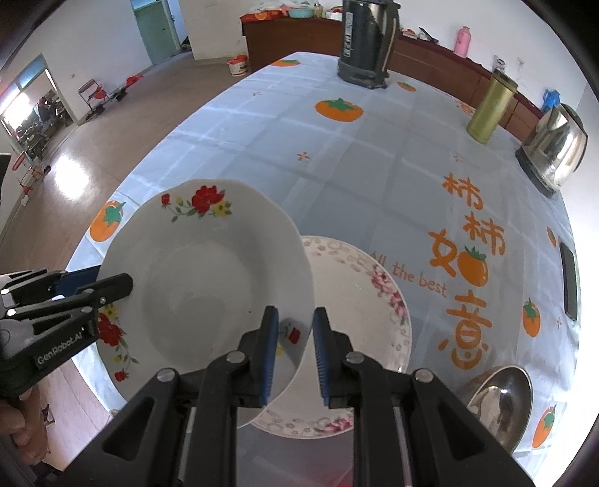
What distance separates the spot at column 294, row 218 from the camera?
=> 263 mm
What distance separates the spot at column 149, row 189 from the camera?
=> 304 mm
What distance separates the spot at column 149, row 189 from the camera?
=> 304 mm
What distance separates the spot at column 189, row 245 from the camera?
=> 170 mm
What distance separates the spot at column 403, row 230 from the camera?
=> 250 mm
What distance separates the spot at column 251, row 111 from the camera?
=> 371 mm
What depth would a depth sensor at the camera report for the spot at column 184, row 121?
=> 380 mm
